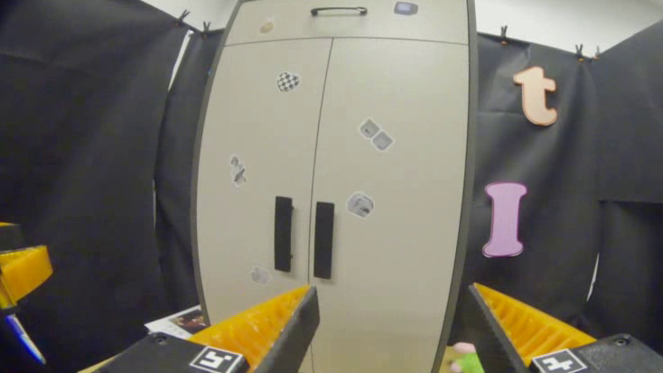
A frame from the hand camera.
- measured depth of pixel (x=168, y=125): 123.5 centimeters
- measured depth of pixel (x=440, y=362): 44.2 centimeters
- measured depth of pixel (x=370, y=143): 47.5 centimeters
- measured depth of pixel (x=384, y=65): 47.1 centimeters
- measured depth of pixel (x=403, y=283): 46.1 centimeters
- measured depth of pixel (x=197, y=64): 129.5 centimeters
